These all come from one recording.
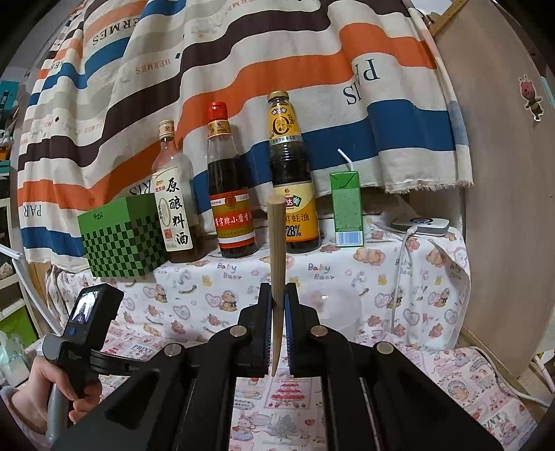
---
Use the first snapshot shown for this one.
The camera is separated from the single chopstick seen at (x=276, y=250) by 9.3 centimeters.
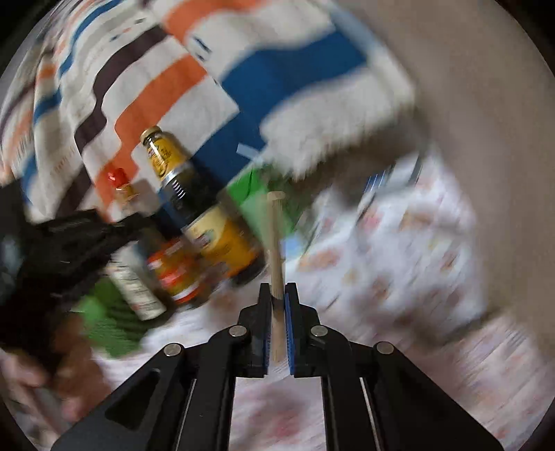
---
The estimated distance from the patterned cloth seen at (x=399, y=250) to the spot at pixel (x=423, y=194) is 6.7 centimeters.
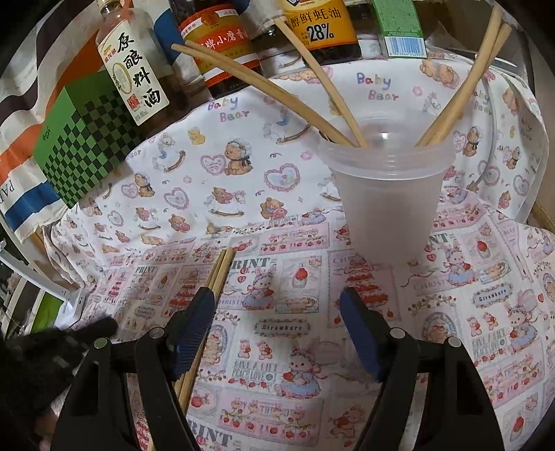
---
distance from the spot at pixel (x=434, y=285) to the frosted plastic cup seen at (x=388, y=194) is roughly 8.9 centimeters
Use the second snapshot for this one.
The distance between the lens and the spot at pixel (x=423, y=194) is 18.3 centimeters.
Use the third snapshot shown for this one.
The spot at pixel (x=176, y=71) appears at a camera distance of 18.2 centimeters.
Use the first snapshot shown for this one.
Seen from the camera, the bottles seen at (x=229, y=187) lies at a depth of 31.4 centimeters.
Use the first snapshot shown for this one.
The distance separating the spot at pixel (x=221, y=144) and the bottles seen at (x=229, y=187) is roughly 7.5 centimeters.
